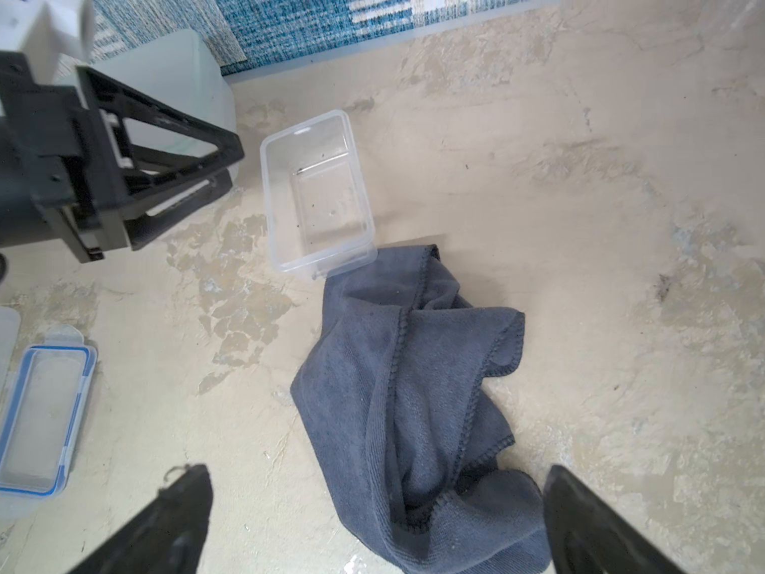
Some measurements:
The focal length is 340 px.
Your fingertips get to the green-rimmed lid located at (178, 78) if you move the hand 19.5 cm left, 11.9 cm up and 31.5 cm forward.
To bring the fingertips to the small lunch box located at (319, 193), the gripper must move 6.3 cm left, 2.3 cm up and 29.4 cm forward.
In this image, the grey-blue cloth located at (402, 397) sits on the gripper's right.
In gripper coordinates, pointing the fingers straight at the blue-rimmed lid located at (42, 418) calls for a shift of 34.9 cm left and 17.2 cm down.
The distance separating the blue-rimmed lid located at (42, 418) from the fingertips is 43.6 cm.
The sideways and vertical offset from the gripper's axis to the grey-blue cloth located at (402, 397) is 1.4 cm right and 6.4 cm down.
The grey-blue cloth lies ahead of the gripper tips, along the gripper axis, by 10.9 cm.
